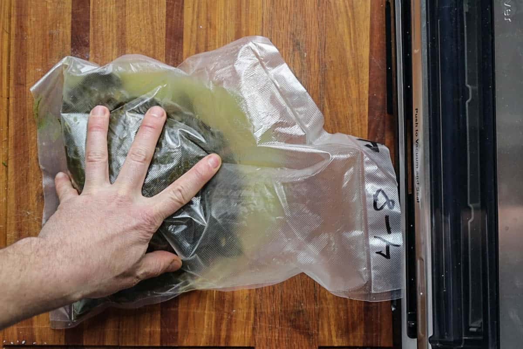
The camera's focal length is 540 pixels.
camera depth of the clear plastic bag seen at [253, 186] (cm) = 49.4
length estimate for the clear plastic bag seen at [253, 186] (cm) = 37.5
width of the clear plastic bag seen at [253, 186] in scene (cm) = 25.2
